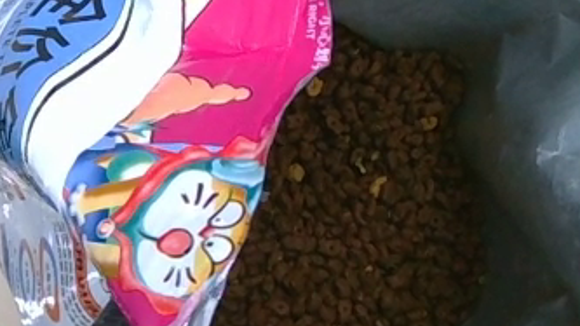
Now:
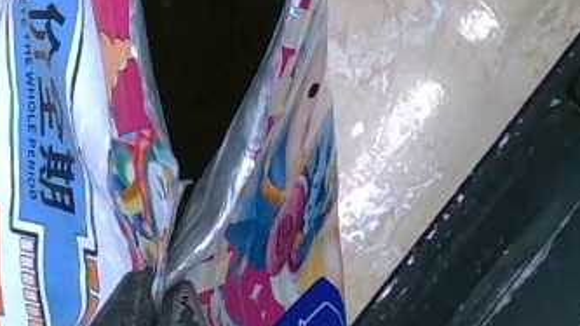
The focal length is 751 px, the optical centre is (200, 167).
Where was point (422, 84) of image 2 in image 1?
out of view
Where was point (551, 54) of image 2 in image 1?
out of view
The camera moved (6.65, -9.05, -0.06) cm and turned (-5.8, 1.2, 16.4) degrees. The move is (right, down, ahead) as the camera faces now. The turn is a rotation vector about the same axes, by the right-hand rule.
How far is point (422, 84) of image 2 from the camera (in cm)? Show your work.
In image 1: out of view, so can't triangulate
Depth: about 44.2 cm
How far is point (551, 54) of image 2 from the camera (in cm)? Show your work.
In image 1: out of view, so can't triangulate
Depth: about 44.9 cm
